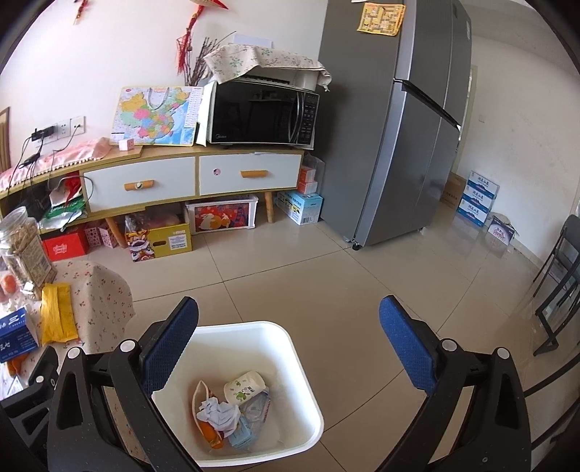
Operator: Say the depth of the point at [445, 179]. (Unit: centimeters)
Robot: about 125.8cm
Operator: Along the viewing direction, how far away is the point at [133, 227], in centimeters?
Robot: about 74.9cm
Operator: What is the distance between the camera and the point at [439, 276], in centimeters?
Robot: about 98.8cm
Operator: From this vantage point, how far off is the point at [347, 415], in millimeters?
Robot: about 429mm
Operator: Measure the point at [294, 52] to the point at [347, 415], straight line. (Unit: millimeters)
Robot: about 1579mm
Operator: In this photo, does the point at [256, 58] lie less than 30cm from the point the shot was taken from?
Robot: no
